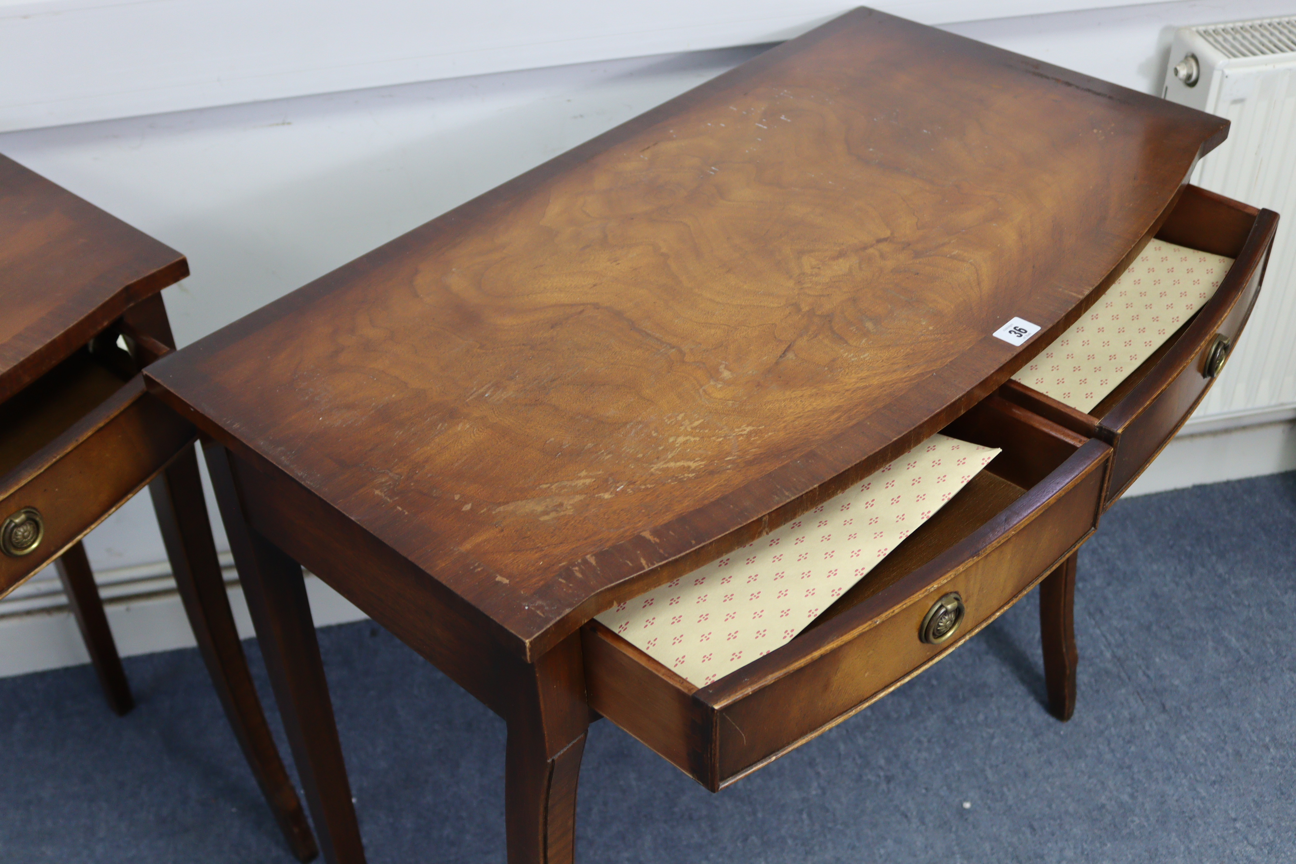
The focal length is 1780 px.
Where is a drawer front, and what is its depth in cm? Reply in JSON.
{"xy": [899, 632], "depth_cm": 127.5}
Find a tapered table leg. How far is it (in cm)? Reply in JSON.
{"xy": [93, 626], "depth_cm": 207.1}
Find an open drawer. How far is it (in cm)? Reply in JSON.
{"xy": [874, 610], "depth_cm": 124.1}
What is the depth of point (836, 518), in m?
1.385
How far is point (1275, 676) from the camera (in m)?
2.113
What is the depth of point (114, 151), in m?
1.794
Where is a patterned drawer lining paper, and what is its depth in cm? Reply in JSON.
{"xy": [792, 568], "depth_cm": 134.5}
